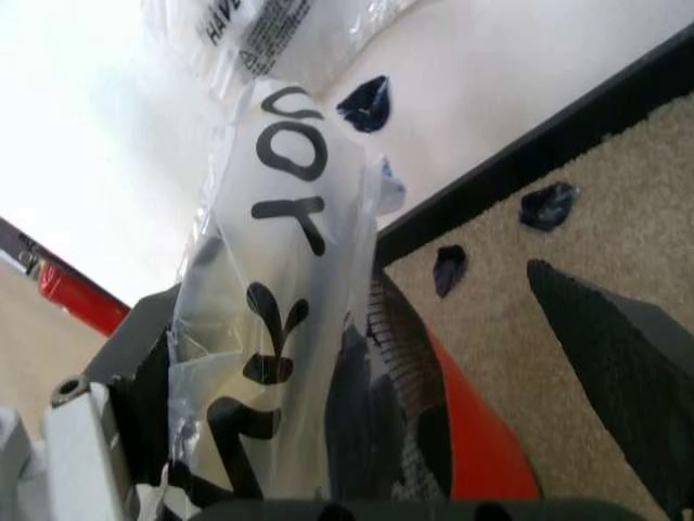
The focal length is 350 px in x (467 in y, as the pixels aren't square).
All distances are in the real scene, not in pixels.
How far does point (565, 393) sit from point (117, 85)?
1.947ft

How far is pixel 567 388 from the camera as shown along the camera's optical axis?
0.307m

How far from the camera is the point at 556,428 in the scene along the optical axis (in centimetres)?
29.8

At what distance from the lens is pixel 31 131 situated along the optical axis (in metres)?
0.569

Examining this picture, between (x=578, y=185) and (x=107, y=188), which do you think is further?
(x=107, y=188)

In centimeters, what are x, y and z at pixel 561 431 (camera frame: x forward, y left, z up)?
(29.4, -18.4, -10.7)

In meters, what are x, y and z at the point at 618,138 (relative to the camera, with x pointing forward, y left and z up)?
(0.363, -0.287, 0.097)

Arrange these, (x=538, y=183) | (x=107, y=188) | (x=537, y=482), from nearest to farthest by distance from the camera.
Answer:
(x=537, y=482), (x=538, y=183), (x=107, y=188)

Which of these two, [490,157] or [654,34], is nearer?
[654,34]

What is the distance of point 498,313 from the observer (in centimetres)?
39.3

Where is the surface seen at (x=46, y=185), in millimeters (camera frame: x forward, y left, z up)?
(650, 559, 109)

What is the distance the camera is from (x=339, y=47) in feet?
1.225

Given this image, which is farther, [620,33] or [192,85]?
[192,85]

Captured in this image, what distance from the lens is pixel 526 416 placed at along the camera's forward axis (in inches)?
12.69

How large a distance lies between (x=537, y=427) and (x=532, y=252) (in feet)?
0.485

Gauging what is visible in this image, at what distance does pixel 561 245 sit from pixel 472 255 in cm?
10.6

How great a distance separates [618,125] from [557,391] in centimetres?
21.9

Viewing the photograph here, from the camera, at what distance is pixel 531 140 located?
39.1 centimetres

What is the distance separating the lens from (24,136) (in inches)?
22.76

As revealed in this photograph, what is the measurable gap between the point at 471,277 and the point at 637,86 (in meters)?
0.215

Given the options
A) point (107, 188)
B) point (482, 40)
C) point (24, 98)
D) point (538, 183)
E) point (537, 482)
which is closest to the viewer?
point (537, 482)

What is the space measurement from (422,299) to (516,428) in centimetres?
18.8

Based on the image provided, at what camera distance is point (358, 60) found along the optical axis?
38.3cm
